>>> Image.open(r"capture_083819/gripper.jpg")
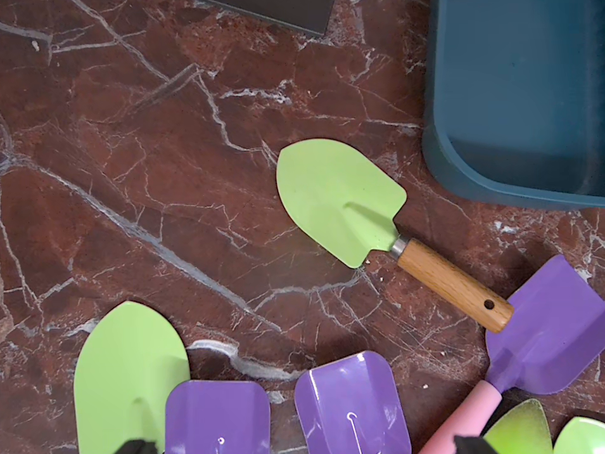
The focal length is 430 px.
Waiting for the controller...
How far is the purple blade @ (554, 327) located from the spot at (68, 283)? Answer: 350 mm
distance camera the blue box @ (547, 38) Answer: 355 mm
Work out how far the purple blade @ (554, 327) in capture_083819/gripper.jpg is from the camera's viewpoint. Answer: 310 mm
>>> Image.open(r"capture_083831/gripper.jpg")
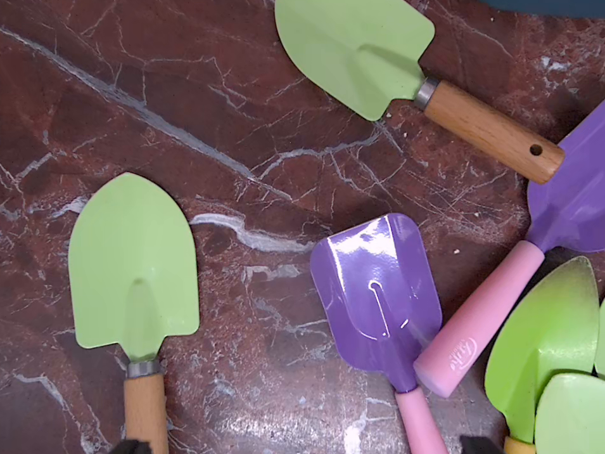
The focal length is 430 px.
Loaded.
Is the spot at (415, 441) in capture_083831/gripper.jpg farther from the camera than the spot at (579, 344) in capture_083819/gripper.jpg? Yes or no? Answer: No
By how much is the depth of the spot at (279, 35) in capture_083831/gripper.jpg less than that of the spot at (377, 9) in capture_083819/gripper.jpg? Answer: 88 mm
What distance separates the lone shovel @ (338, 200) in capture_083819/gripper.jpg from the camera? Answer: 322 mm
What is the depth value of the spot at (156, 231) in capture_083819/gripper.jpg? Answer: 312 mm
